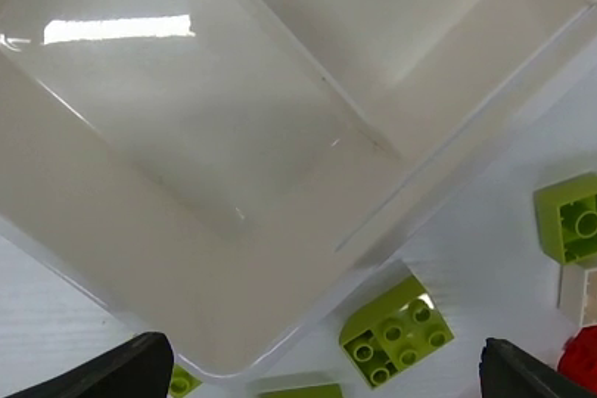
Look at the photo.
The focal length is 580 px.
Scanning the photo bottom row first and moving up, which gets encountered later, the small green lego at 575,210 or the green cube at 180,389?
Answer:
the small green lego
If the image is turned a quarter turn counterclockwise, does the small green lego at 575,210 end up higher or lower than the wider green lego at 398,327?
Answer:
higher
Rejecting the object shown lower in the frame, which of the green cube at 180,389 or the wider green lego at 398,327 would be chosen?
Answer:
the wider green lego
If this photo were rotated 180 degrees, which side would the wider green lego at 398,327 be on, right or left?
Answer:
left
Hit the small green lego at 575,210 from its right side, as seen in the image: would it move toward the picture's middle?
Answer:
yes
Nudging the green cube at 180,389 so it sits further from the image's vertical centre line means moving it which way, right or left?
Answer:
left
